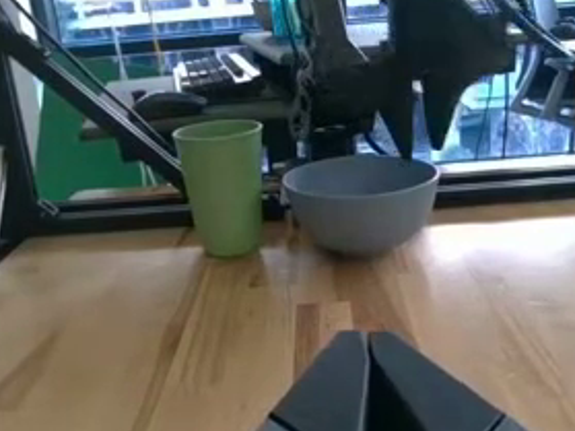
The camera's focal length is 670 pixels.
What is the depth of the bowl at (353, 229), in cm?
62.2
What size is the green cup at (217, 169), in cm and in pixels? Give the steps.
Actual size: about 14.1 cm
Edges: (217, 120), (217, 256)
Apparent size = 256 - 120 = 136 px
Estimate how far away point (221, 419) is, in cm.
41.4
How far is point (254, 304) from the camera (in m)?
0.561
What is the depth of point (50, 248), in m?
0.732
